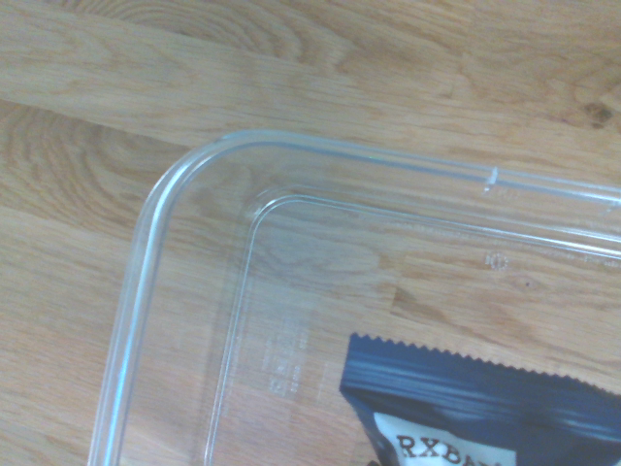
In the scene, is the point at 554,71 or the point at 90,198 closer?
the point at 554,71

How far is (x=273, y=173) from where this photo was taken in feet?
0.907

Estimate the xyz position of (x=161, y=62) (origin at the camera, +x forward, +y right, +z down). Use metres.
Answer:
(0.284, -0.072, -0.079)

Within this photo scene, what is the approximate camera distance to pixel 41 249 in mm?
292

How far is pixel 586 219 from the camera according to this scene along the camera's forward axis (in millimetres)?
258

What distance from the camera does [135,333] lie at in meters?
0.286

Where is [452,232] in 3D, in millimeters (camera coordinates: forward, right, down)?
(266, 64, 2)

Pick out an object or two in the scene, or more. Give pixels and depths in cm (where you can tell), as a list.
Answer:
- protein bar (485, 413)
- container (165, 204): 28.4 cm

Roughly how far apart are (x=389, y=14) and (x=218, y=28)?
80 mm

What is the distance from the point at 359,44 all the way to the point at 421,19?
29mm

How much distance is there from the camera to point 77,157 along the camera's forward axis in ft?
0.950

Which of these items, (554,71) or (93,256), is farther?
(93,256)

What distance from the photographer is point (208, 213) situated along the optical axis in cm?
28.1

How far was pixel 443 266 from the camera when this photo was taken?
26.6 cm

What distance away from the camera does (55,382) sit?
29.2 cm

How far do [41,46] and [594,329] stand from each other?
0.290 metres
